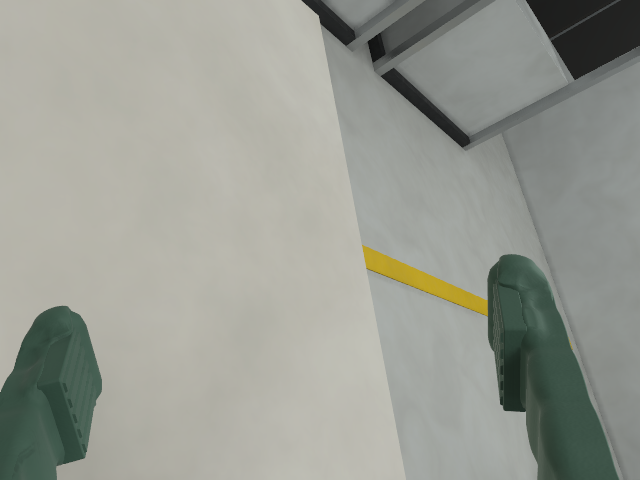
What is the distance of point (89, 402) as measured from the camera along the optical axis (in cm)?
15.9

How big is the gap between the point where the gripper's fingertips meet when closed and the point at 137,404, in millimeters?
237

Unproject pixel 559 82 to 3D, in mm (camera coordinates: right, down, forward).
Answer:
(1767, -1162, 3974)

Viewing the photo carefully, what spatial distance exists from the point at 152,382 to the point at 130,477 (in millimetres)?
63

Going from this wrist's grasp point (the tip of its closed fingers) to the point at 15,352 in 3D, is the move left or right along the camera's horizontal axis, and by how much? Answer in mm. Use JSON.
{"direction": "left", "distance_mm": 169}

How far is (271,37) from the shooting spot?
2.364 ft

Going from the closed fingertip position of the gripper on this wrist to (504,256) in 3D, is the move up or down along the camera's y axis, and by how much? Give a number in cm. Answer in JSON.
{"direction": "up", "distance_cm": 2.2}

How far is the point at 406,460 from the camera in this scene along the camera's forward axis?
6.882ft

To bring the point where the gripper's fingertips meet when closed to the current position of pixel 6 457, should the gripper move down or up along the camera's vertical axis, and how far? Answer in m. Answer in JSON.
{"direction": "down", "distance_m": 0.018}

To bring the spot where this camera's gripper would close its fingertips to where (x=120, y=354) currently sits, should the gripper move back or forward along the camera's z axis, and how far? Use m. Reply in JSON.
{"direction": "forward", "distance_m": 0.194}

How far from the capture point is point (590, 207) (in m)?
5.12

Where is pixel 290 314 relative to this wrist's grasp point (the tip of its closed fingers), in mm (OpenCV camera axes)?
(-19, 46, 353)

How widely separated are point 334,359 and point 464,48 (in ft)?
11.21

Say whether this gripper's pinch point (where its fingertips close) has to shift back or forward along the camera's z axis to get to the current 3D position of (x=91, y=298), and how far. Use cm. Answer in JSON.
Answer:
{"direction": "forward", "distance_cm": 19.3}

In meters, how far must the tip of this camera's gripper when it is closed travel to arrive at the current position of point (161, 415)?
0.24

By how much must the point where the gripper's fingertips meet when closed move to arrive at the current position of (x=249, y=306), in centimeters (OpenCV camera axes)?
(-5.4, 3.3, 31.2)

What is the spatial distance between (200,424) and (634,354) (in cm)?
506.9

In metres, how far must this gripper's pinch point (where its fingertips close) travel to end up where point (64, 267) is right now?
0.25

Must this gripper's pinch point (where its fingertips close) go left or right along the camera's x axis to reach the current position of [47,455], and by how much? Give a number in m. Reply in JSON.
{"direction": "left", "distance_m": 0.055}

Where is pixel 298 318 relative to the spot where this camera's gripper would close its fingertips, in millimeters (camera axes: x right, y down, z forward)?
(-12, 51, 360)
